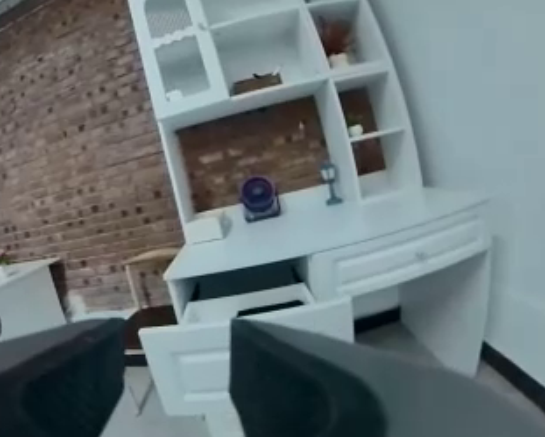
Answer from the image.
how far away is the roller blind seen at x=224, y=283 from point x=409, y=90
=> Roller blind not found
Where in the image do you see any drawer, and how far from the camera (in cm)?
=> x=219, y=360, 47 cm
